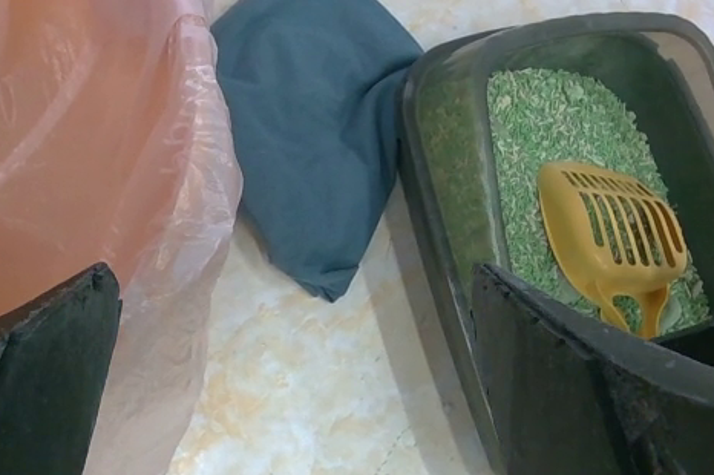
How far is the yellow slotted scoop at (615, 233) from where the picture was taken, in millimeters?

In camera coordinates, the yellow slotted scoop at (615, 233) has a depth of 414 mm.

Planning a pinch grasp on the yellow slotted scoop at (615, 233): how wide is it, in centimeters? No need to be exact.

The width across the yellow slotted scoop at (615, 233) works out to 10 cm.

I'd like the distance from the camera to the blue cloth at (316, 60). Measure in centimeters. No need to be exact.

The blue cloth at (316, 60) sits 44 cm from the camera.

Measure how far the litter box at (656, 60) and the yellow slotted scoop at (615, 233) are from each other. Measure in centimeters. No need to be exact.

The direct distance between the litter box at (656, 60) and the yellow slotted scoop at (615, 233) works out to 16 cm.

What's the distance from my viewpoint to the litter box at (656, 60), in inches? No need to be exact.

In camera coordinates, the litter box at (656, 60) has a depth of 19 in.

